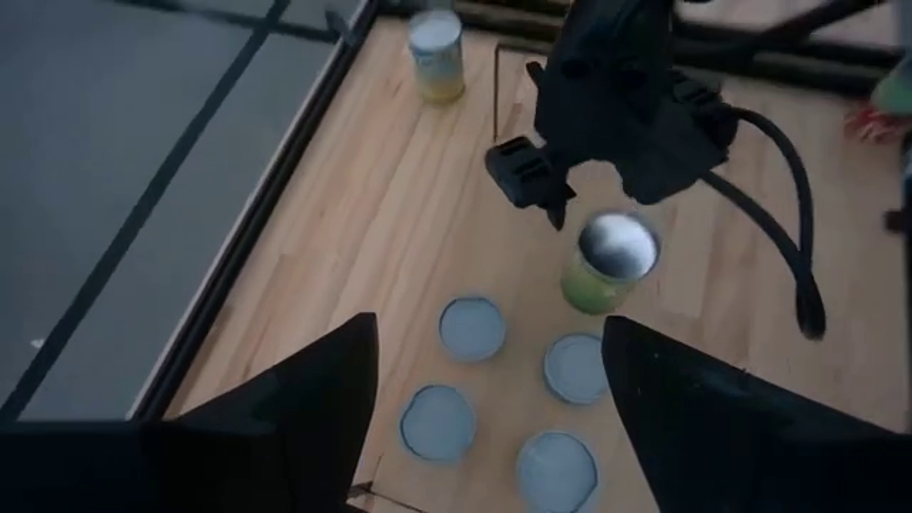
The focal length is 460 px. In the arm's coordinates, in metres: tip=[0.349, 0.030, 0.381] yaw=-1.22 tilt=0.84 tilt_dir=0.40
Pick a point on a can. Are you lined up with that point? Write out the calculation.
Can: at (616, 251)
Where the gripper would land if it went straight down: (497, 467)
Gap right in the picture ≈ 0.102 m
Gap up in the picture ≈ 0.147 m
Picture right, in the arm's axes = (cos(yaw), sin(yaw)) = (cos(-1.22), sin(-1.22)) = (0.344, -0.939)
Picture up, in the arm's axes = (-sin(yaw), cos(yaw)) = (0.939, 0.344)
Move = gap right × picture right + gap up × picture up = 0.102 × (0.344, -0.939) + 0.147 × (0.939, 0.344) = (0.173, -0.045) m
Goal = tip + move = (0.349, 0.030) + (0.173, -0.045) = (0.522, -0.015) m
Distance to move = √(0.173² + (-0.045)²) = 0.179 m
Lined up (within 0.02 m)? 0.179 ≥ 0.02, so no
